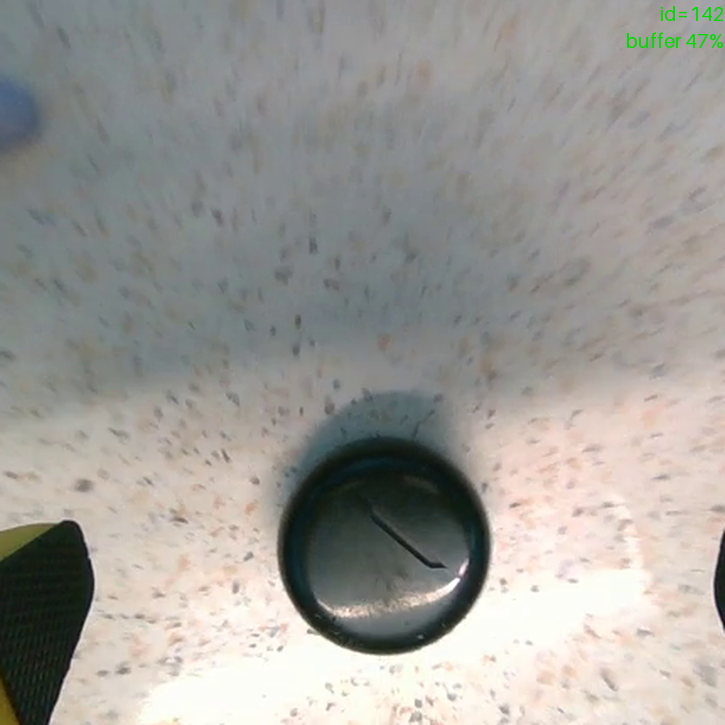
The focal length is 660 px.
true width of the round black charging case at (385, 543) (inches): 1.9
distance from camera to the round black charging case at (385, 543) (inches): 5.8
